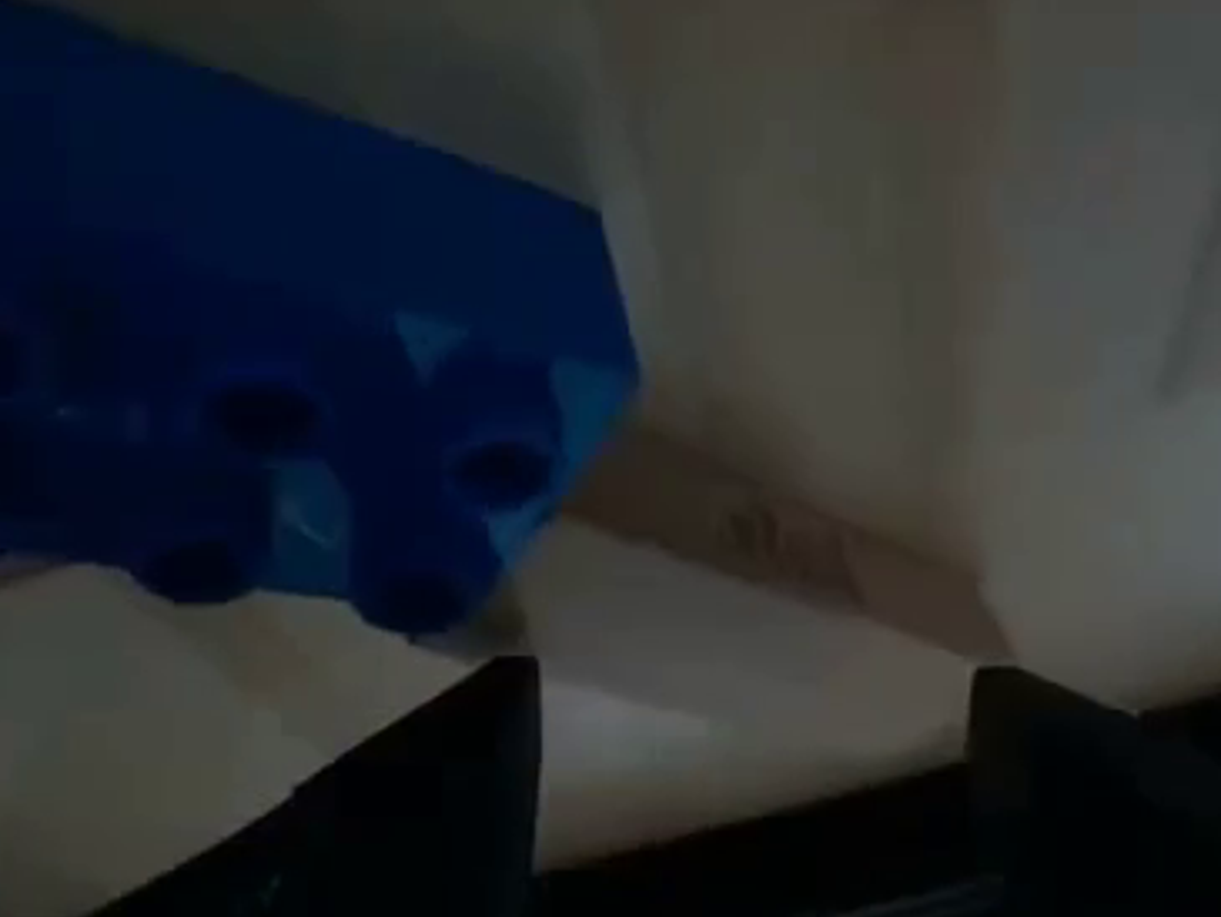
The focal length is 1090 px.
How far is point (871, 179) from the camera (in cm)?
9.0
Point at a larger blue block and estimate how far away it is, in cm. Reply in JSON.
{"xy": [41, 302], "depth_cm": 6.2}
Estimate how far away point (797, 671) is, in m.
0.132
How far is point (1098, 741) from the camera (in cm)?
8.5
